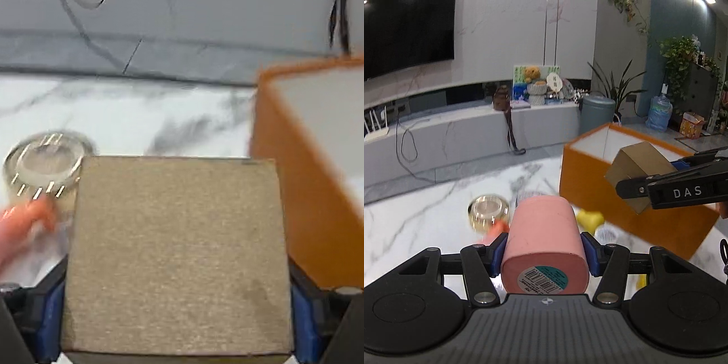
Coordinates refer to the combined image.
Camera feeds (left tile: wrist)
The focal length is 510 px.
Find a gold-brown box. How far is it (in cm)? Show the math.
Pixel: (181, 266)
Edge pixels: (67, 267), (288, 271)
Size in pixels = √((288 - 67)² + (271 - 267)²) = 221 px
Actual size ≈ 5.4 cm
Depth = focal length · actual size / size in pixels = 510 · 5.4 / 221 = 12.5 cm
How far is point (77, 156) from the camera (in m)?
0.38
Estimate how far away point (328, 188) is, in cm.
23.9
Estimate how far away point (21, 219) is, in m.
0.33
